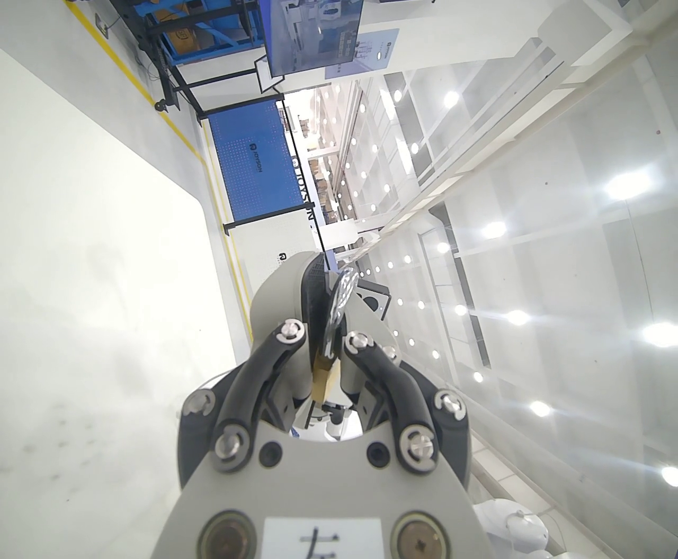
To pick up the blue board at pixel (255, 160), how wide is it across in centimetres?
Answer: 82 centimetres
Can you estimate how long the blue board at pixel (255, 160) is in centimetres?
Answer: 128 centimetres
